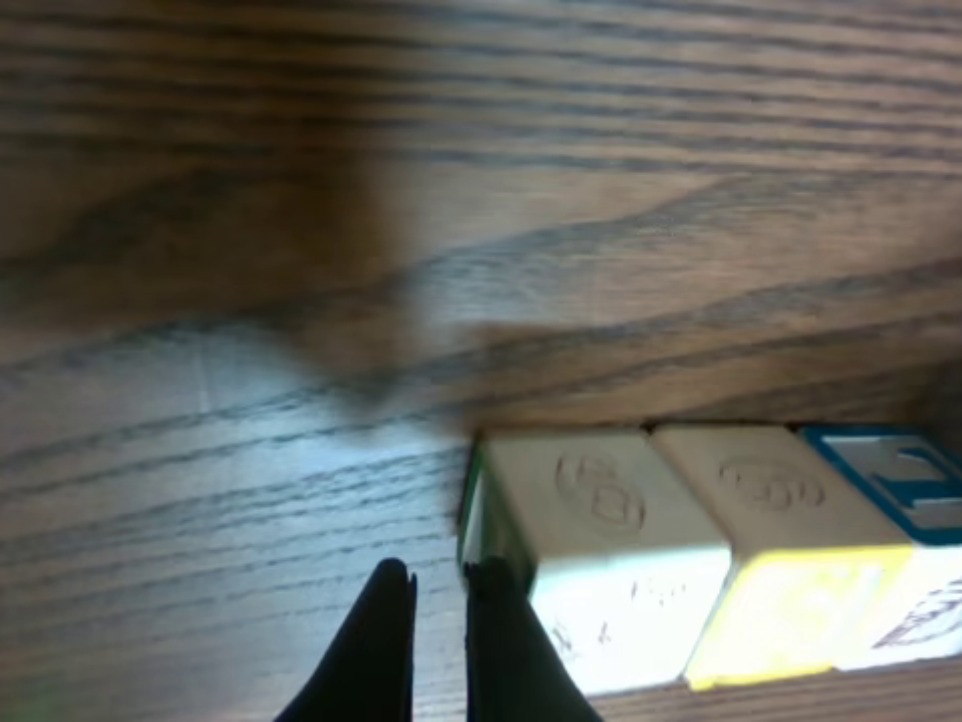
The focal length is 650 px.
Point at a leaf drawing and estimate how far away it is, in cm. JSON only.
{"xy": [948, 608], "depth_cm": 10.6}
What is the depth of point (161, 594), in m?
0.12
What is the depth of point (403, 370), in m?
0.10
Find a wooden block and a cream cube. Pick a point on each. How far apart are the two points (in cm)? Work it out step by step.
Wooden block: pixel (820, 548), depth: about 9.4 cm
Cream cube: pixel (580, 510), depth: about 9.6 cm
Difference across the image: about 3.5 cm
Depth difference = 9.6 - 9.4 = 0.2 cm
Distance = sqrt(difference across the image^2 + depth difference^2) = sqrt(3.5^2 + 0.2^2) = 3.5 cm
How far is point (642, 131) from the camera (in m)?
0.09
